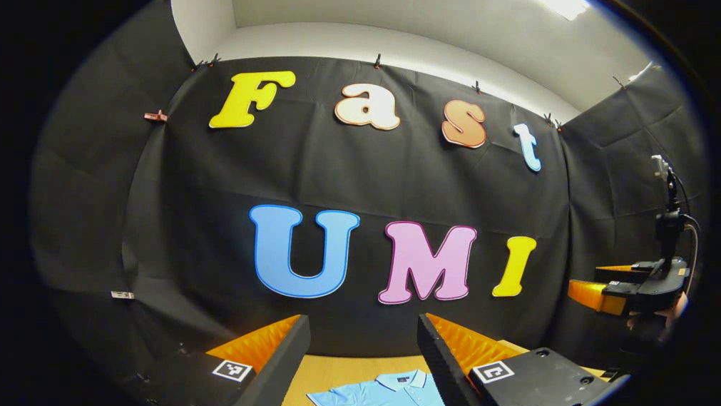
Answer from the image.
how about the point at (x=177, y=250), is it farther than 10 inches from the camera
Answer: Yes.
Let me check the distance from the point at (x=179, y=213) to the point at (x=177, y=250).
Answer: 5.4 inches.
How far does the camera sit from the point at (x=516, y=309)?
Answer: 28.1 inches.
In three-dimensional space, how far apart are the point at (x=227, y=294) and the point at (x=365, y=153)?
Answer: 26.5 inches.
Find the depth of the point at (x=365, y=153).
Answer: 28.2 inches.
Quick one: how much further out is the point at (x=528, y=252) than the point at (x=179, y=213)?
Answer: 6.2 inches.
Estimate the camera's range to the point at (x=428, y=180).
Answer: 28.9 inches.
From the point at (x=428, y=180), how far is the point at (x=528, y=252)?
Answer: 21.9 inches.
